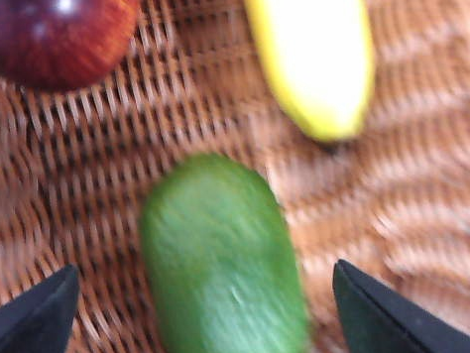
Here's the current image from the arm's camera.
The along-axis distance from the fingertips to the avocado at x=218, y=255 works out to 12 mm.
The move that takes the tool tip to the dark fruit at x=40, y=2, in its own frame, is 48 mm left, 70 mm up and 31 mm forward.
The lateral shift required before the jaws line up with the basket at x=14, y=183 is 75 mm left.
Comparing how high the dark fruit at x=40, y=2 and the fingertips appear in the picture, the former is higher.
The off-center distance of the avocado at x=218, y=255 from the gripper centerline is 2 mm right.
